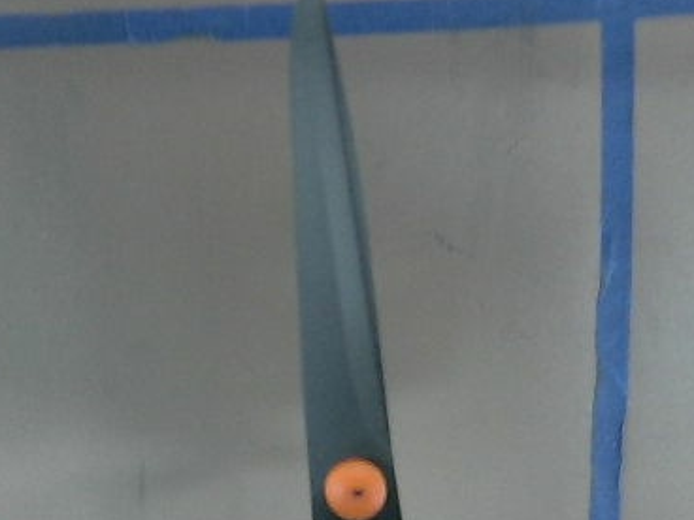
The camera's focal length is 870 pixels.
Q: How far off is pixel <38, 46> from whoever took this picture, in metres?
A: 0.276 metres.
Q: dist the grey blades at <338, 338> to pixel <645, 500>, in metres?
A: 0.203 metres.
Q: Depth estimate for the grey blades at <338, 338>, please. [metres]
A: 0.144 metres.
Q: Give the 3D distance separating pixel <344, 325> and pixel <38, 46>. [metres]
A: 0.183 metres.
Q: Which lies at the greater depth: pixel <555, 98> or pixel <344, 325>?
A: Pixel <555, 98>.
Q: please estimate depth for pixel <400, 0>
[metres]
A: 0.281 metres.
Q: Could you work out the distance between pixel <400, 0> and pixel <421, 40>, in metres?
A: 0.014 metres.
